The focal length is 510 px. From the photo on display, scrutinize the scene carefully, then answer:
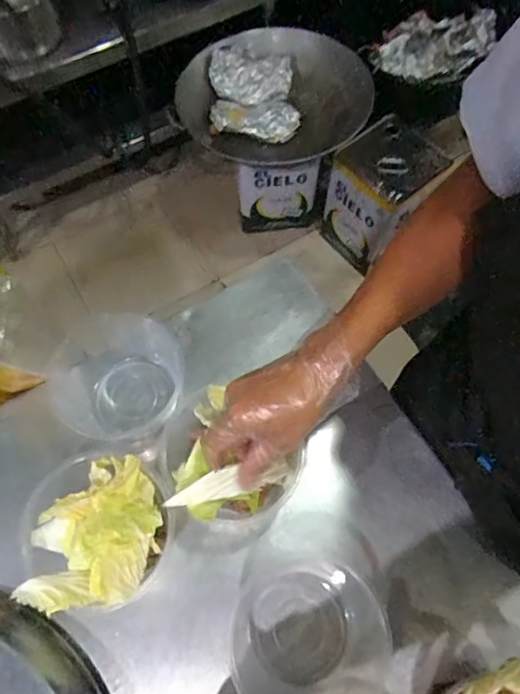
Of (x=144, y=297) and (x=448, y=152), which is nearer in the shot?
(x=448, y=152)

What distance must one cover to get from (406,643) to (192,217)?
1327 mm

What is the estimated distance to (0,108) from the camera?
1168 mm

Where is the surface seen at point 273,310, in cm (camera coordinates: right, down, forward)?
(1.8, -4.8, 68.1)

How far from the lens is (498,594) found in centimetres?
55.6

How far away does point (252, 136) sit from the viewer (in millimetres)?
1324

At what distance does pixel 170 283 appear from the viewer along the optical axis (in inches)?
61.71

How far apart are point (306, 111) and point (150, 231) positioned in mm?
561

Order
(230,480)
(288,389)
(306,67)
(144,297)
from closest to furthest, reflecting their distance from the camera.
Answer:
1. (288,389)
2. (230,480)
3. (306,67)
4. (144,297)

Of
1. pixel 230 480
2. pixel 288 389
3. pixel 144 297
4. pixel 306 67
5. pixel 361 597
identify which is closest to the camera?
pixel 288 389

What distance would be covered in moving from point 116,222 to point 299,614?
49.24 inches

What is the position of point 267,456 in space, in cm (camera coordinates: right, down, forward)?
(0.7, 10.1, 47.4)

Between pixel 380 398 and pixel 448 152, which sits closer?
pixel 380 398

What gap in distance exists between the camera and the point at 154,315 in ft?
5.048

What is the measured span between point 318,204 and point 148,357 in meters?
1.090

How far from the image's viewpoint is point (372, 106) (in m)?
1.380

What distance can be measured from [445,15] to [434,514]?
4.886 feet

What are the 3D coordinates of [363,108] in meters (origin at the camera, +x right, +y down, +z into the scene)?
(0.278, -0.639, 1.376)

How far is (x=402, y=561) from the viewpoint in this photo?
57.2 centimetres

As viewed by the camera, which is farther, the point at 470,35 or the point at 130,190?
the point at 130,190

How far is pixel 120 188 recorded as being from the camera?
5.588 ft

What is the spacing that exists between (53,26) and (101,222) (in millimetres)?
529

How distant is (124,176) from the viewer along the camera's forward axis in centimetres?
163.3
